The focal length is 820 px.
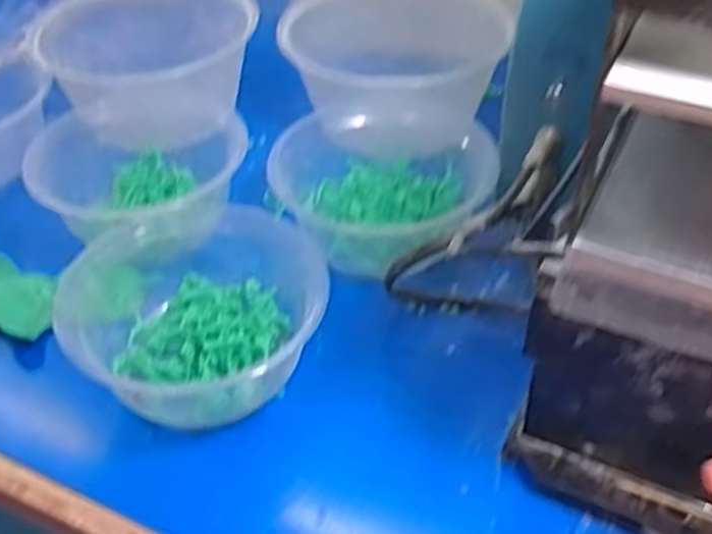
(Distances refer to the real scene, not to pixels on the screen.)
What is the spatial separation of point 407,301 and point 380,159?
0.362ft

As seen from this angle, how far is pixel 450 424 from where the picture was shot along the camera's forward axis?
1.372 feet

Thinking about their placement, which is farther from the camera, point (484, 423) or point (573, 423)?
point (484, 423)

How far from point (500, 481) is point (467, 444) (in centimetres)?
2.5

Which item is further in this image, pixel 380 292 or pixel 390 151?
pixel 390 151

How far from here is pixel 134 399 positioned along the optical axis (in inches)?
15.30

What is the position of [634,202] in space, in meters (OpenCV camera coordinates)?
(0.102, -0.024, 0.303)

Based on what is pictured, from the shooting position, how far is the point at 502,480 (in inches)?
15.52

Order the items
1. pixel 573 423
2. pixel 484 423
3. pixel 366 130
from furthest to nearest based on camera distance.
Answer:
pixel 366 130, pixel 484 423, pixel 573 423

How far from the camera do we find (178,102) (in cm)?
57.0

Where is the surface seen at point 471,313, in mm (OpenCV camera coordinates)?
(66, 27, 473)

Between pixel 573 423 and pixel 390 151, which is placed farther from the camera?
pixel 390 151

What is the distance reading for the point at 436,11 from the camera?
0.700 m

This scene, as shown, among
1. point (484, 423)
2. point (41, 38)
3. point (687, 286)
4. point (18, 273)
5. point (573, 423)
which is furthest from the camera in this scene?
point (41, 38)

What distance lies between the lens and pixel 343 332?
0.472 metres

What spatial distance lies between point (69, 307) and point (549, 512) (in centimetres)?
25.4

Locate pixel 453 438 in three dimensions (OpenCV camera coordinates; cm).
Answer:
(4.9, 8.6, 41.2)

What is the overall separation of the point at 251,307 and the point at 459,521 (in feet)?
0.511

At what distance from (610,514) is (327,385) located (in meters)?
0.154

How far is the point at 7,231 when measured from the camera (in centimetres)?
53.6

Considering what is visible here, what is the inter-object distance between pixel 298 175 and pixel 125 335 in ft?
0.496

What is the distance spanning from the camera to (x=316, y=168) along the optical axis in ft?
1.739

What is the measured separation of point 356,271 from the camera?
503 millimetres
